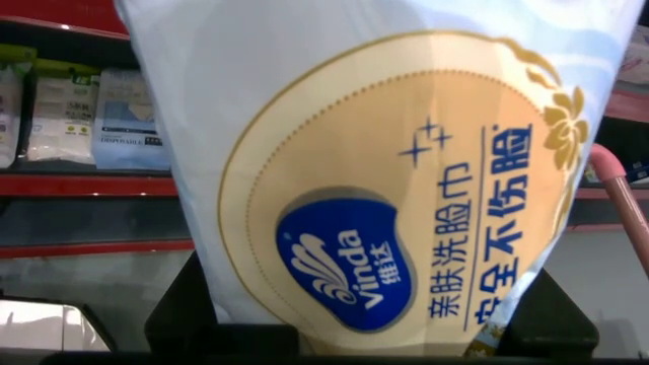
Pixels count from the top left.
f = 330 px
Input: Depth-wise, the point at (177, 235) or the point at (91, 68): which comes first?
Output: The point at (91, 68)
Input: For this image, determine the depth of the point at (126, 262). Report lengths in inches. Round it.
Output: 36 inches
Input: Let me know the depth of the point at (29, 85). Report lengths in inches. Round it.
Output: 23 inches
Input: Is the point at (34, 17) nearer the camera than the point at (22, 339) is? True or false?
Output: True
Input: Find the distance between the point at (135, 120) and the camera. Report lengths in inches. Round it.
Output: 23 inches
